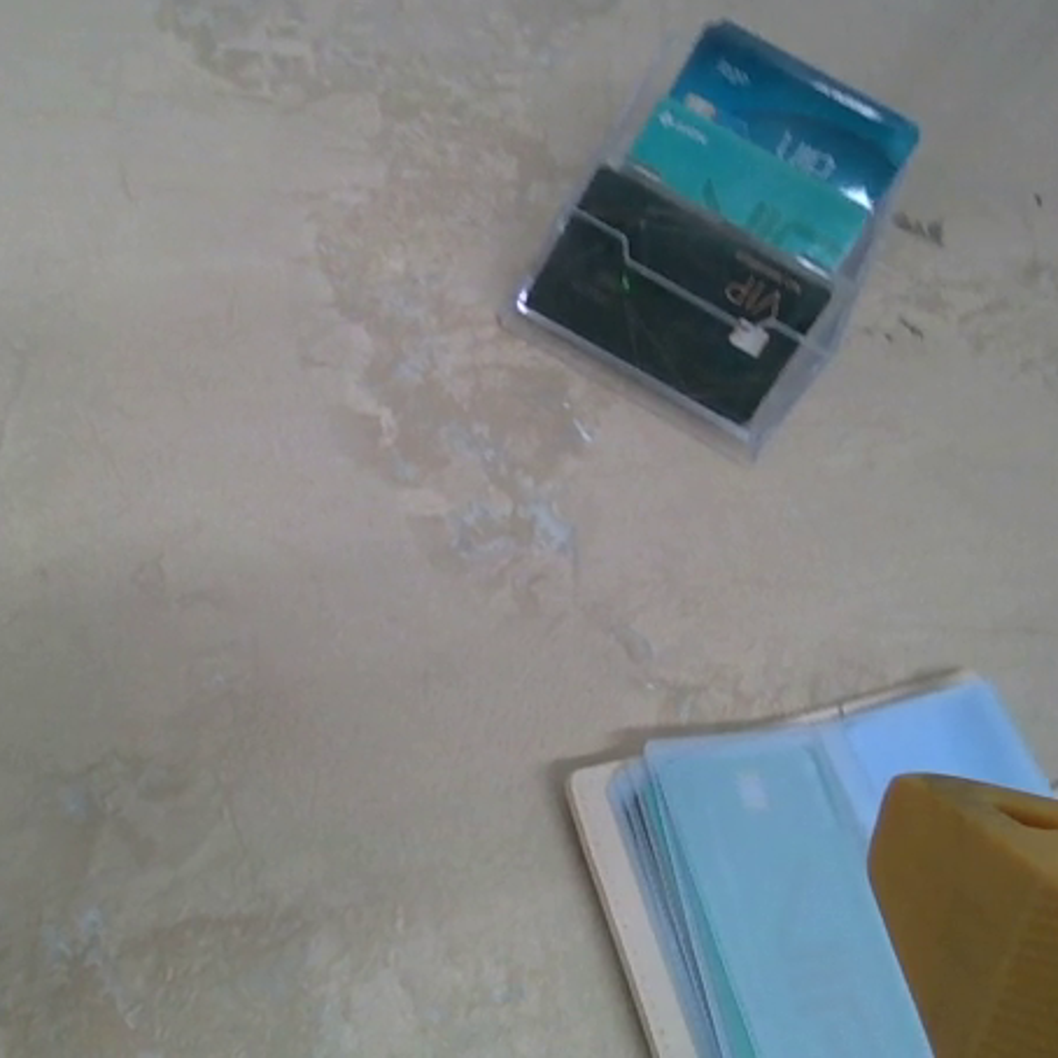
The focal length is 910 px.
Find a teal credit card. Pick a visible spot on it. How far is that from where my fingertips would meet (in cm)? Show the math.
Where the fingertips would meet: pixel (413, 824), depth ≈ 9.4 cm
Teal credit card: pixel (690, 154), depth ≈ 32.7 cm
Forward = object depth − fingertip depth = 32.7 − 9.4 = 23.3 cm
Right of the fingertips ≈ 10.2 cm
Down from the fingertips ≈ -15.6 cm
Distance = √(forward² + right² + down²) = √(23.3² + 10.2² + (-15.6)²) = 29.8 cm
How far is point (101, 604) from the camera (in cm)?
24.4
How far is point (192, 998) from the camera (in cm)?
20.4
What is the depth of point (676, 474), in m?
0.318
